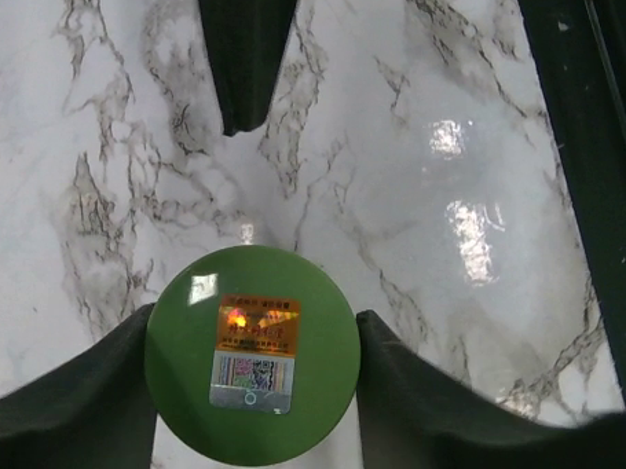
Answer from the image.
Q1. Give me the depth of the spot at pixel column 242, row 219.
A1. 23.6 centimeters.

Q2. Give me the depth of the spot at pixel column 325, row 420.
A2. 11.6 centimeters.

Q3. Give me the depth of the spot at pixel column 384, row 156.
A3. 23.7 centimeters.

